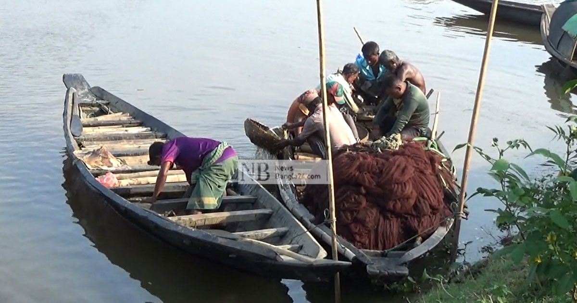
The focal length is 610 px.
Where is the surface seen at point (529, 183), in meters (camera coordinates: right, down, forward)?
(1.17, 0.16, 2.97)

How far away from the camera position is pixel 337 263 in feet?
13.8

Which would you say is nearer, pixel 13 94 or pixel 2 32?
pixel 13 94

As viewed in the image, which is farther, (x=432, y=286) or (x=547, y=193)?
(x=432, y=286)

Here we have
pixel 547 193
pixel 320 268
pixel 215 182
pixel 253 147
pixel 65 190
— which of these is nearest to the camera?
pixel 547 193

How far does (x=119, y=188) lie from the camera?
19.0 ft

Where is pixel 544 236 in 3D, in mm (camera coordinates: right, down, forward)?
(1087, 362, 2604)

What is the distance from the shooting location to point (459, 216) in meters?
4.87

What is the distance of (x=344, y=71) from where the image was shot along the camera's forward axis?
7605 mm

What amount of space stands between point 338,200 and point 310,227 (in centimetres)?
33

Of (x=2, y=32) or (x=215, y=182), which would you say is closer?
(x=215, y=182)

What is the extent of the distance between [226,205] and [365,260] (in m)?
1.66

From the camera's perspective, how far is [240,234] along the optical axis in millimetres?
4816

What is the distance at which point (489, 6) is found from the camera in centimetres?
1862

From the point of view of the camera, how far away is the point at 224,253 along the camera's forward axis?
4582 millimetres

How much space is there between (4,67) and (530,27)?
45.9 feet

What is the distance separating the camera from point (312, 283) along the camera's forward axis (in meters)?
5.12

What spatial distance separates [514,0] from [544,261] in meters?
21.6

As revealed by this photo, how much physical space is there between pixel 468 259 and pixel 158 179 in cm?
287

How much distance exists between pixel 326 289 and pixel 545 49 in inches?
505

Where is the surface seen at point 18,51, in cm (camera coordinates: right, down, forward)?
(-561, -207, 1276)

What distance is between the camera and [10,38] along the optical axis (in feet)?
44.7

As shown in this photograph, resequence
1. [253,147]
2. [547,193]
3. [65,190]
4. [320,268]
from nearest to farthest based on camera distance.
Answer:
[547,193], [320,268], [65,190], [253,147]
